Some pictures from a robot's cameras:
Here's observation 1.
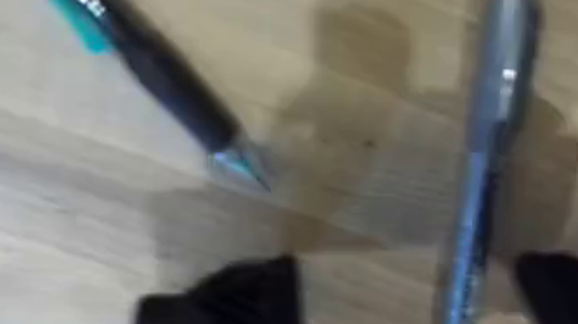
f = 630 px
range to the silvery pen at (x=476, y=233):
19.7 cm.
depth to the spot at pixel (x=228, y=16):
16.7 cm.
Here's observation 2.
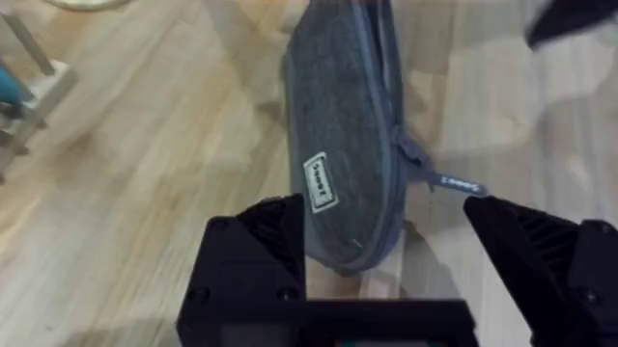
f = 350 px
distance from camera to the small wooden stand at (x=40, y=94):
25.7 cm.
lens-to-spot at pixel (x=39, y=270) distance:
22.0 cm.
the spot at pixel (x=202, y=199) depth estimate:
26.0 cm.
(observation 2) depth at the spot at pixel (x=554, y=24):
14.0 cm.
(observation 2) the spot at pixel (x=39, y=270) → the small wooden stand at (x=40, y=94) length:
12.8 cm.
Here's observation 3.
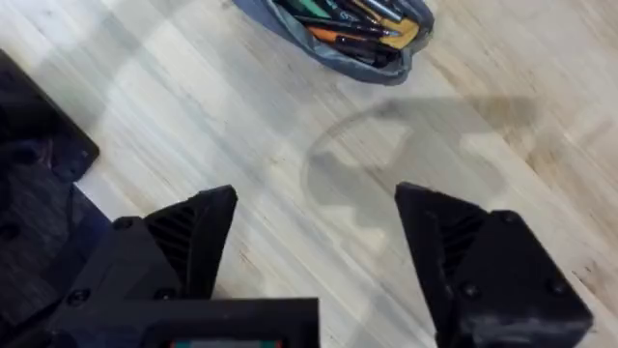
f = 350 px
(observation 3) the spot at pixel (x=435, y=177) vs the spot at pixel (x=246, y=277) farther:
The spot at pixel (x=246, y=277).
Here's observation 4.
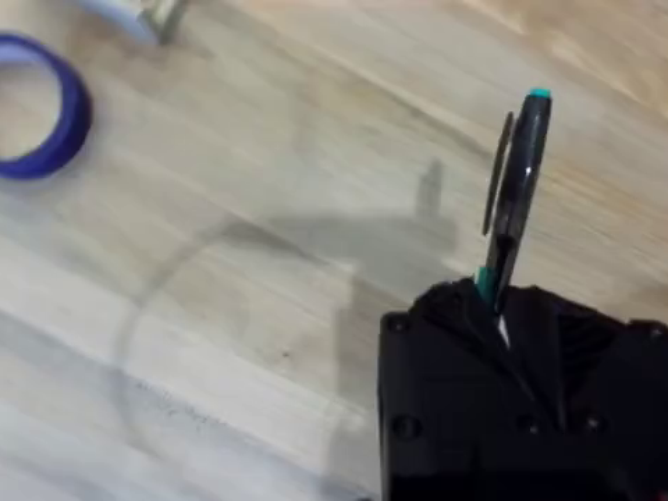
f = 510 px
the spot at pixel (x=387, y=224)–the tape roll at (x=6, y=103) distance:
29.7 cm.
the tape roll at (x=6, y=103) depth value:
39.5 cm.
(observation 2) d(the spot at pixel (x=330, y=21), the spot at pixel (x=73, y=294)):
24.6 cm.
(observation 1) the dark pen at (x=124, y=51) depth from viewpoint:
16.1 cm.
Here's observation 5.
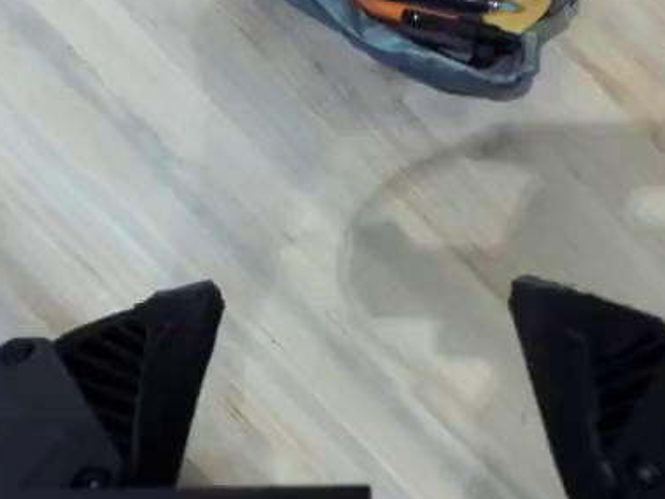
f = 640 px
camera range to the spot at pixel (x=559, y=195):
40.2 cm.
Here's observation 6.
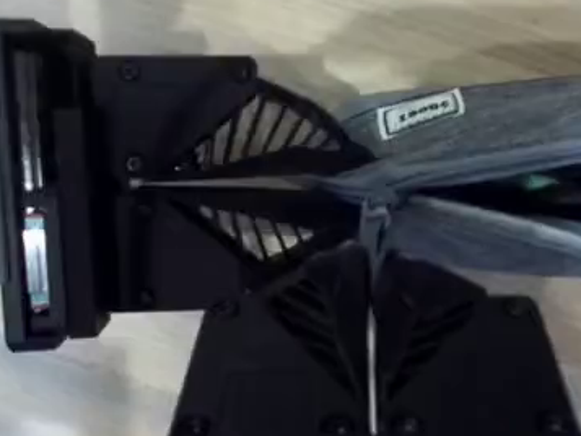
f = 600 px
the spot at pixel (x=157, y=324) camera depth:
34.5 cm.
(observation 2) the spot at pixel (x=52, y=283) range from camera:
21.8 cm.
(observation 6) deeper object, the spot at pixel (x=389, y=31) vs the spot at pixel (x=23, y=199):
The spot at pixel (x=389, y=31).
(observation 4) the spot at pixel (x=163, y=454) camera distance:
38.0 cm.
